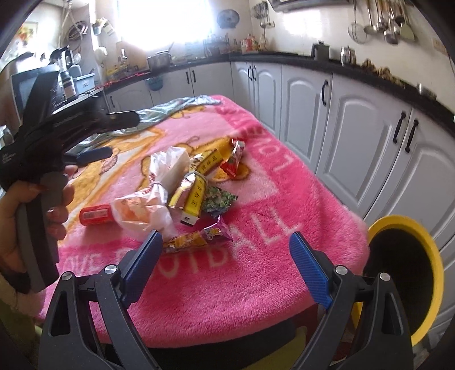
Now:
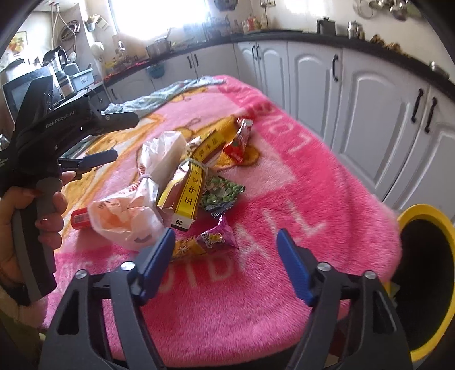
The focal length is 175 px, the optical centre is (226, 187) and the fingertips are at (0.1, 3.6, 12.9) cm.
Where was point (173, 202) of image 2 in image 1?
[183, 203]
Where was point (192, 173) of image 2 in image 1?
[197, 182]
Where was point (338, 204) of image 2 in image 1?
[311, 210]
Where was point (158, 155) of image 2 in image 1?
[166, 166]
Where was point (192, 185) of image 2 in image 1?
[197, 192]
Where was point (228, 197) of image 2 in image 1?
[224, 203]
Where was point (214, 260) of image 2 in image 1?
[212, 251]
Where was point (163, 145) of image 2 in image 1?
[170, 158]
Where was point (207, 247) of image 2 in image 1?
[208, 239]
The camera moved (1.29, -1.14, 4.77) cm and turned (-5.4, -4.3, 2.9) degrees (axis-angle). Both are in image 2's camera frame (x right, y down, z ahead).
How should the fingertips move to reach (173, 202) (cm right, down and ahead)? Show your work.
Same point in image 1: (183, 203)
Lens distortion: small
Corrected for the turn = (183, 203) rotated by (5.4, 4.3, -2.9) degrees = (197, 188)
Disparity in x = 197 - 173 = 24 px
Pixels from centre = 197 - 226 = -29 px
Depth = (focal length * move right - pixels from centre * move ahead) / disparity = (175 * 1.29 - (-29) * 4.77) / 24 = (225.75 - (-138.33)) / 24 = 364.08 / 24 = 15.2 cm
Right of the camera = (x - centre x) * depth / focal length = (173 - 226) * 15.2 / 175 = -4.6 cm
Down from the camera = (y - centre y) * depth / focal length = (202 - 187) * 15.2 / 175 = 1.3 cm
Offset = (right, down, depth) - fingertips = (-4.6, 1.3, 15.2) - (0.1, 3.6, 12.9) = (-4.7, -2.3, 2.3) cm
If I closed now, would that point be between the fingertips? no
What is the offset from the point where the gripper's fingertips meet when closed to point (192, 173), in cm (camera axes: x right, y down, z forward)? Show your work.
Same point in image 1: (197, 182)
Lens distortion: small
Corrected for the turn = (197, 182) rotated by (5.4, 4.3, -2.9) degrees = (210, 167)
Disparity in x = 210 - 192 = 18 px
Pixels from centre = 210 - 226 = -16 px
Depth = (focal length * move right - pixels from centre * move ahead) / disparity = (175 * 1.29 - (-16) * 4.77) / 18 = (225.75 - (-76.32)) / 18 = 302.07 / 18 = 16.8 cm
Right of the camera = (x - centre x) * depth / focal length = (192 - 226) * 16.8 / 175 = -3.3 cm
Down from the camera = (y - centre y) * depth / focal length = (173 - 187) * 16.8 / 175 = -1.3 cm
Offset = (right, down, depth) - fingertips = (-3.3, -1.3, 16.8) - (0.1, 3.6, 12.9) = (-3.4, -4.9, 3.9) cm
If I closed now, would that point be between the fingertips? no
